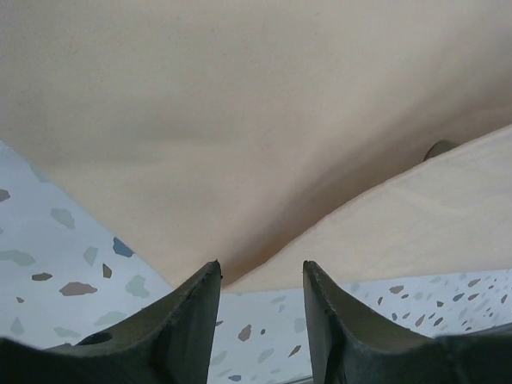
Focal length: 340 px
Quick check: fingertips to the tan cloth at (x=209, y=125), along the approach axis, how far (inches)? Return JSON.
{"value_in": 3.6}
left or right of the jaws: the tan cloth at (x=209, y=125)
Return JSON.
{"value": "left"}
